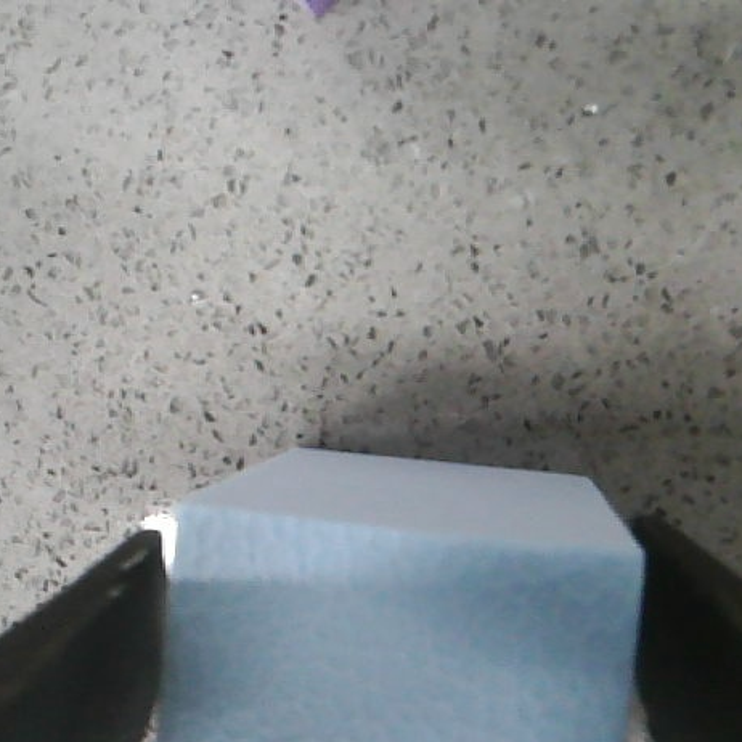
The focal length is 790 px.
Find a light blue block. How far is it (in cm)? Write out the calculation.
Location: (381, 614)
Endpoints: (169, 610), (638, 610)
Size in pixels = 638 - 169 = 469 px
Real size ≈ 5.8 cm
Distance from the camera = focal length * real size / size in pixels = 790 * 5.8 / 469 = 9.8 cm
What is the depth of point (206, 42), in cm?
16.6
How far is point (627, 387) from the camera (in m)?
0.153
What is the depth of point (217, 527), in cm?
10.0
